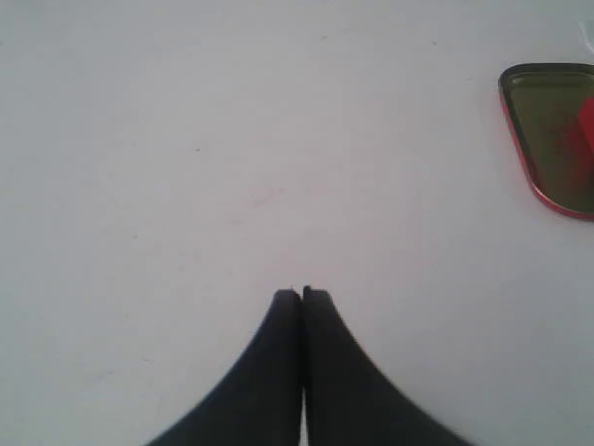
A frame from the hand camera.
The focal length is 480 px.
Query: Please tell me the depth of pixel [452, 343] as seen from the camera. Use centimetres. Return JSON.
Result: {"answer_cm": 24.8}
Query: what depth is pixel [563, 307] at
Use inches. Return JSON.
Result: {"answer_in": 10.2}
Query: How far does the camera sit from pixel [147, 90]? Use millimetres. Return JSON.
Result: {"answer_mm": 401}
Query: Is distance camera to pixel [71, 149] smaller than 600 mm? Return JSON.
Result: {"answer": true}
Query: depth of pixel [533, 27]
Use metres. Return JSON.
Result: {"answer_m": 0.441}
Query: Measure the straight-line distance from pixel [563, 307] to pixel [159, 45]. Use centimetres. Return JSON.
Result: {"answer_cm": 38.5}
